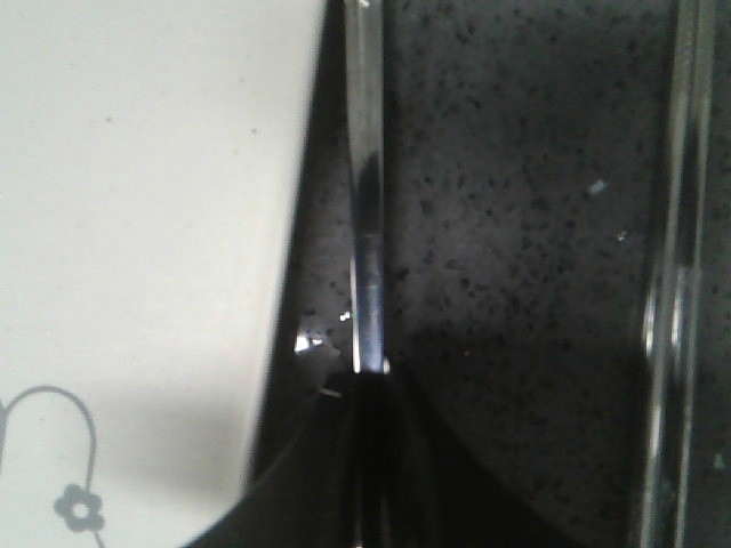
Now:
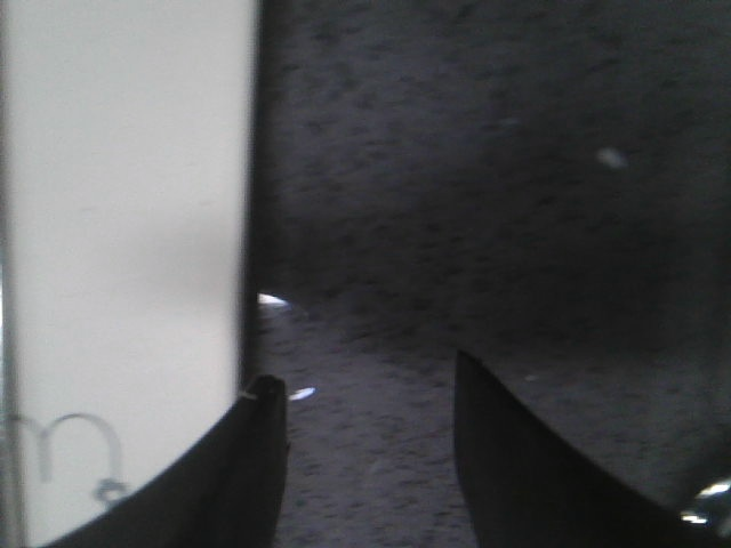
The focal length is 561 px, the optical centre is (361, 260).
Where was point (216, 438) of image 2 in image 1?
on the gripper
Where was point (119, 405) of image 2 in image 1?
[96, 384]
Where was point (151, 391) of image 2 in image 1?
[141, 370]
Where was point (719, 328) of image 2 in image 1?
out of view
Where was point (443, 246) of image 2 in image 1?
[554, 228]
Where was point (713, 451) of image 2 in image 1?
out of view
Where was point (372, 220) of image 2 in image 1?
[466, 183]
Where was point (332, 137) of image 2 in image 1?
[431, 71]
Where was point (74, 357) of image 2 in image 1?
[54, 310]
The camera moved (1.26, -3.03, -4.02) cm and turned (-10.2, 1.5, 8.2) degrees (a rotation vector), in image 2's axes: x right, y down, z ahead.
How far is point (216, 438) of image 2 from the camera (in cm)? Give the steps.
Match in image 1: it moves with the camera, so can't triangulate
Estimated depth ≈ 8.8 cm
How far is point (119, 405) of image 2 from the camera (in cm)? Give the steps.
Match in image 1: (96, 384)
Lens distortion: small
Without the rotation = (96, 384) rotated by (10.2, -1.5, -8.2) degrees = (99, 320)
Shift in y = 320 − 405 = -85 px
Pixels from centre = 320 − 260 = 60 px
Depth = (focal length × move down − pixels from centre × move ahead) / shift = (561 × (-3.03) − 60 × (-4.02)) / (-85) = (-1699.83 − (-241.2)) / (-85) = -1458.63 / (-85) = 17.2 cm
